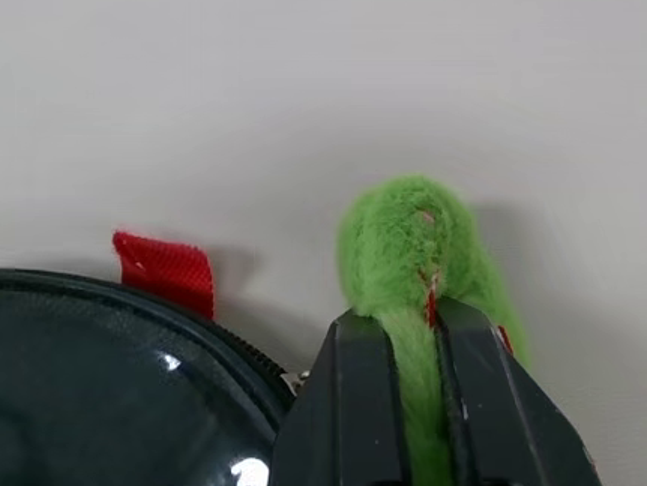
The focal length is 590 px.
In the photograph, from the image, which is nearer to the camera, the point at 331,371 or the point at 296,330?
the point at 331,371

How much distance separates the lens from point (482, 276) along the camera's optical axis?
9.8cm

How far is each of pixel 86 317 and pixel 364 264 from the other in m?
0.058

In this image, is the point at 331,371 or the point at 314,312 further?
the point at 314,312

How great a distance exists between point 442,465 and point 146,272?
0.087m

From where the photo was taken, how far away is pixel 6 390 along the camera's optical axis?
116mm

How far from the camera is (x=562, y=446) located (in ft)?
0.204

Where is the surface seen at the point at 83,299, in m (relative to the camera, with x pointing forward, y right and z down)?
(0.116, -0.047, 0.011)

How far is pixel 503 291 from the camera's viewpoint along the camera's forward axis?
103 mm

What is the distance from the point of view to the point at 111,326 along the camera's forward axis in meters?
0.113

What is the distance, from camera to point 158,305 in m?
0.111

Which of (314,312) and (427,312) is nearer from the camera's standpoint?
(427,312)

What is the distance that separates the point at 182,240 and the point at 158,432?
1.67 inches

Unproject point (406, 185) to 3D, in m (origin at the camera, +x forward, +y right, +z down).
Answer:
(0.097, 0.014, -0.009)

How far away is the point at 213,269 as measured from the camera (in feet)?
0.423

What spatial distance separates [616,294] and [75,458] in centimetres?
10.1

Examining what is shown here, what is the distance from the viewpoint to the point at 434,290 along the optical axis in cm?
8.6

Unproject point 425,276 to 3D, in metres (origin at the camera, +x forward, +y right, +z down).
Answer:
(0.087, 0.015, 0.005)

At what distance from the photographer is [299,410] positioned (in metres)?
0.068
